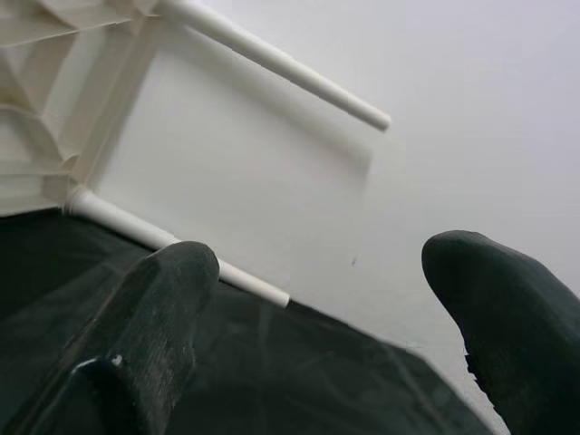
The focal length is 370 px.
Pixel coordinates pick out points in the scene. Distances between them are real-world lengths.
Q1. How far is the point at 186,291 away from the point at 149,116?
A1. Approximately 59.2 centimeters

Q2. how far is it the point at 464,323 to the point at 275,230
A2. Approximately 57.3 centimeters

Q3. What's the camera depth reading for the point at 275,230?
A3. Approximately 65.6 centimeters

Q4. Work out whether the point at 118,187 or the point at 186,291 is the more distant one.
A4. The point at 118,187

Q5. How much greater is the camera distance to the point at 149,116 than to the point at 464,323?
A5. Approximately 51.8 centimeters

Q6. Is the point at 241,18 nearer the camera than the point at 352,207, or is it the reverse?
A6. The point at 241,18

